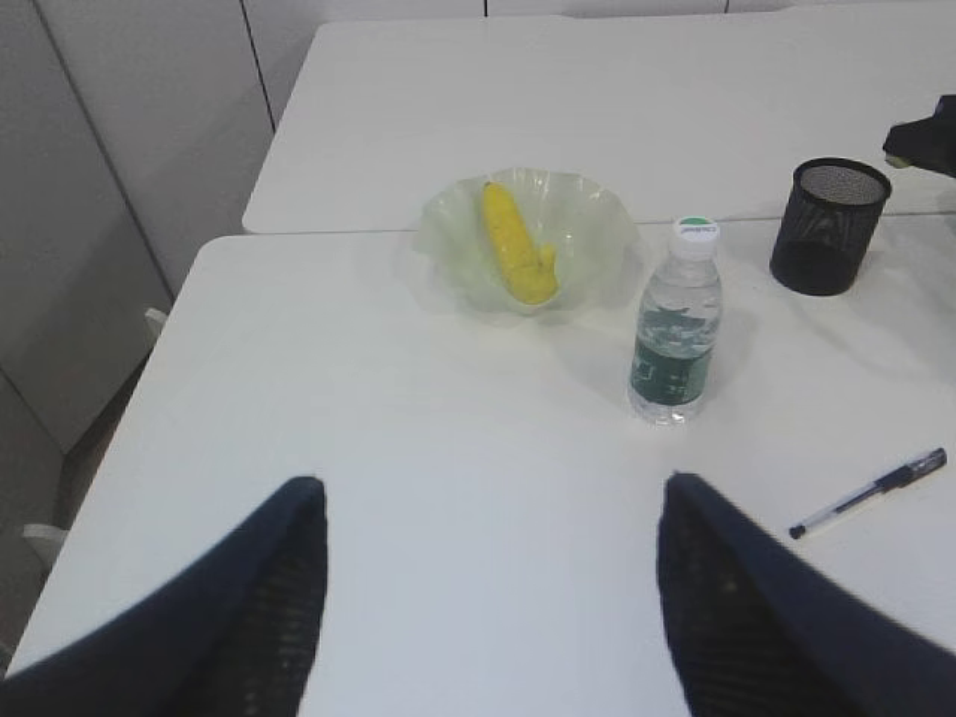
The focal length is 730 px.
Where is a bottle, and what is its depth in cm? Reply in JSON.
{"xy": [678, 317], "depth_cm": 53.2}
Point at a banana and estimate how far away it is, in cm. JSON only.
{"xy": [526, 265], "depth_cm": 68.7}
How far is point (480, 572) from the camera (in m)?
0.517
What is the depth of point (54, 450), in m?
1.371
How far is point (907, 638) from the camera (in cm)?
7.4
